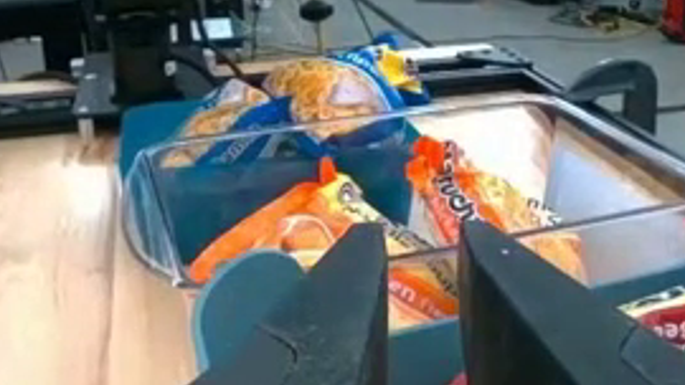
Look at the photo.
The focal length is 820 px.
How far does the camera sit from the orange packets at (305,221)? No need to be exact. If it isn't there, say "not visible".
Its depth is about 40cm.
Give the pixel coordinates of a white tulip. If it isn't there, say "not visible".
not visible
